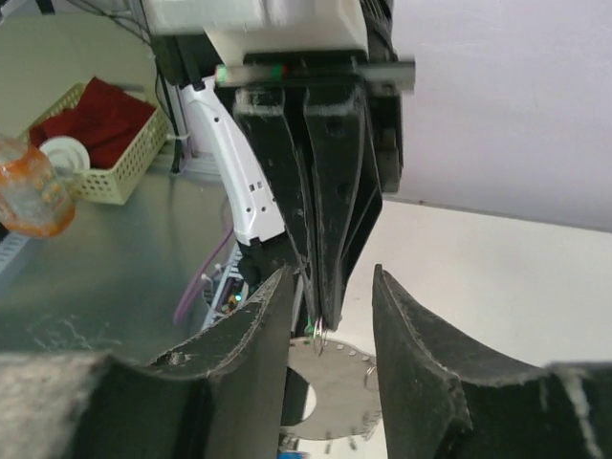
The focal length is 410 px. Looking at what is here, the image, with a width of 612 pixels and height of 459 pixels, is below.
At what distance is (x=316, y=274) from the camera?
19.9 centimetres

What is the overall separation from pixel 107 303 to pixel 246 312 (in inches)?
23.58

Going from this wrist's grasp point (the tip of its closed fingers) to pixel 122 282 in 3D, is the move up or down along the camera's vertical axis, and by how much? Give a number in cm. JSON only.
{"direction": "down", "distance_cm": 6.4}

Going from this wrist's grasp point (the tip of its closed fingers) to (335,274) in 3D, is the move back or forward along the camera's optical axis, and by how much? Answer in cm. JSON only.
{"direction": "forward", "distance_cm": 4.8}

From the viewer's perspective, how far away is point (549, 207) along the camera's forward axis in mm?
798

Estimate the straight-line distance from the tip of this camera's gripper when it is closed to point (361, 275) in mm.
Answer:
528

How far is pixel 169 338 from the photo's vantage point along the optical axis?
1.927 ft

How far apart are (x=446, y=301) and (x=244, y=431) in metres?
0.62

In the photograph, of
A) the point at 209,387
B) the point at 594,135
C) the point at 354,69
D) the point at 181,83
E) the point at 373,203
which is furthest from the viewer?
the point at 594,135

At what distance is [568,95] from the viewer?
63.0 centimetres

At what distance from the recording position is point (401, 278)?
0.66 metres

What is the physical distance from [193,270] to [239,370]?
0.62 metres

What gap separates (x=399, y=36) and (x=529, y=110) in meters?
0.25

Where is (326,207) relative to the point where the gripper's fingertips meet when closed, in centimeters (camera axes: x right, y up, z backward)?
(0.0, 2.6, -3.3)

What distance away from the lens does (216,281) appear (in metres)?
0.66

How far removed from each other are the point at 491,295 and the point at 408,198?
0.927 ft

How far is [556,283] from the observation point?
2.163ft

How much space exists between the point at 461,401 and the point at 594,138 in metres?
0.81

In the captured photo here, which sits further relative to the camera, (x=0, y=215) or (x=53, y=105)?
(x=53, y=105)

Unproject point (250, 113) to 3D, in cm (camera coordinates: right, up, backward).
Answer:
(-2.1, 4.4, -15.8)

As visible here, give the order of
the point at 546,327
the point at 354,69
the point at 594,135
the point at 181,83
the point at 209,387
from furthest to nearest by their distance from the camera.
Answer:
the point at 594,135 > the point at 546,327 > the point at 181,83 > the point at 354,69 > the point at 209,387

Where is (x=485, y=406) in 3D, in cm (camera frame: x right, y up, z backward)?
(1.9, -1.9, -4.2)

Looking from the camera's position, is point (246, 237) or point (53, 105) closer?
point (246, 237)

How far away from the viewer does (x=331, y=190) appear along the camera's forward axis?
0.18 meters

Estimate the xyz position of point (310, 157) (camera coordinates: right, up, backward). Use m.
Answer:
(0.002, 0.030, -0.174)

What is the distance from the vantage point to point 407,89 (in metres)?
0.16

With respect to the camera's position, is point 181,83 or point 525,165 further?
point 525,165
